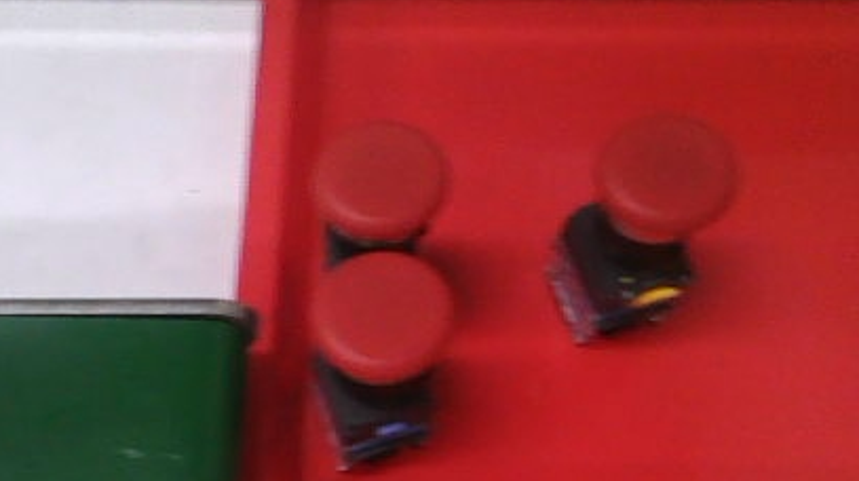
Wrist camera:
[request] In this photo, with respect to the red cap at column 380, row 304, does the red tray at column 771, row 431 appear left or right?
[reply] right
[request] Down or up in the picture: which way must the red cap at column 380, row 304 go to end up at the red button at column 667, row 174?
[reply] up
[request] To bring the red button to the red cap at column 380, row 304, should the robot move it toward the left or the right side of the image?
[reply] left
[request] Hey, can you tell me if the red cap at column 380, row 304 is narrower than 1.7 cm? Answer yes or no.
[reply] no
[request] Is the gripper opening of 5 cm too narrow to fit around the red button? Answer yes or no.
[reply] no
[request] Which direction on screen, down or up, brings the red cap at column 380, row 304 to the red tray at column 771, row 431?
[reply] down
